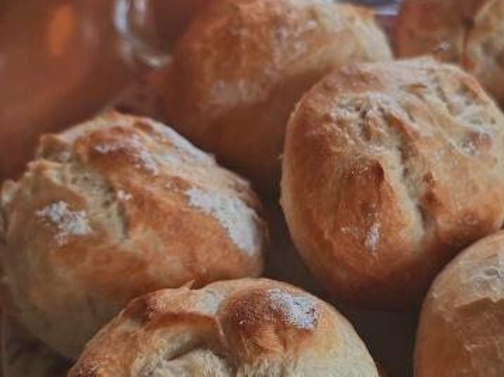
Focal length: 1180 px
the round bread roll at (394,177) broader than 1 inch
yep

